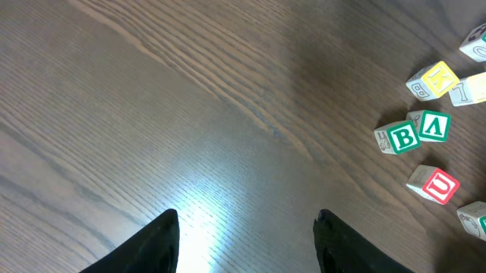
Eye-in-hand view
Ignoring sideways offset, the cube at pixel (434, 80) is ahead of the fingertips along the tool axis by 20 centimeters.
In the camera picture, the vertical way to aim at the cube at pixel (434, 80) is up.
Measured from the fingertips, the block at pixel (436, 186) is 27 centimeters away.
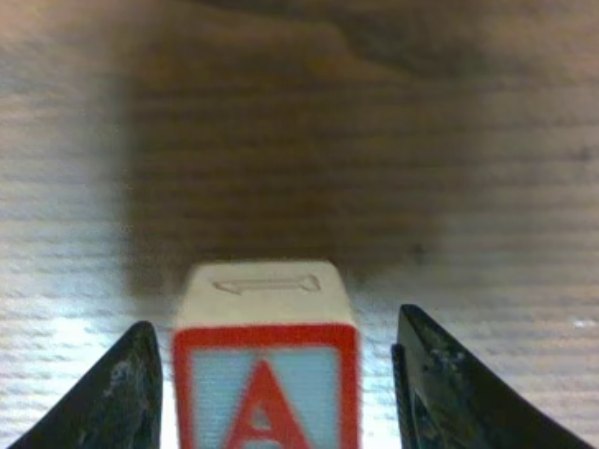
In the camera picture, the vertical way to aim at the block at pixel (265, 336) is up.
